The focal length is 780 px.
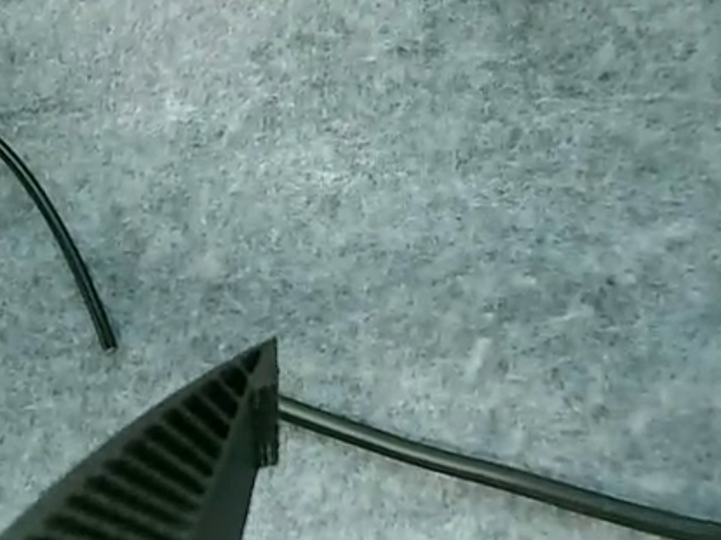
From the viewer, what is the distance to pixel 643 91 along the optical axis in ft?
0.568

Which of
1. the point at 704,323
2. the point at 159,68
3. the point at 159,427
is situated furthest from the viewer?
the point at 159,68

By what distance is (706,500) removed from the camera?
16.5 centimetres

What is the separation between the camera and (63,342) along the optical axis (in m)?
0.186

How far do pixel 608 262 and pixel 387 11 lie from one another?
0.247 ft

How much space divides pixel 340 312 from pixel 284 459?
0.114 ft

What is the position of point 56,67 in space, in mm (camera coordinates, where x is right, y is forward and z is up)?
(-76, 192, 51)

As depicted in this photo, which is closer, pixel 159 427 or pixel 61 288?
pixel 159 427

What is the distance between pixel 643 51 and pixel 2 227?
0.509 ft

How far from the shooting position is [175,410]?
113mm

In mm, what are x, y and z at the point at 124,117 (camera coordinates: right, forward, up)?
(-58, 189, 37)

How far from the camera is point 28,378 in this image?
18.7cm

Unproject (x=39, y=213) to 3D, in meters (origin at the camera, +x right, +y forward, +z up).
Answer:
(-0.079, 0.190, 0.014)

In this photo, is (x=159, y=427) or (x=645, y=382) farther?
(x=645, y=382)

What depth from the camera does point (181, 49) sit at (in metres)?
0.188

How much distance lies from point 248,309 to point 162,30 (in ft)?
0.235

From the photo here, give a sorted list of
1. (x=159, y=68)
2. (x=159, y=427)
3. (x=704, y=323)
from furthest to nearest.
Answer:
(x=159, y=68) → (x=704, y=323) → (x=159, y=427)

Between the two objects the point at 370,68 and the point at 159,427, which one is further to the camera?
the point at 370,68

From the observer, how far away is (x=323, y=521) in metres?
0.174

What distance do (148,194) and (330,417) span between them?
6.8cm

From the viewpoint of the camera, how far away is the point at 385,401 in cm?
17.5

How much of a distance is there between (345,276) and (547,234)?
45 millimetres

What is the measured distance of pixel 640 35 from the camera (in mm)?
174
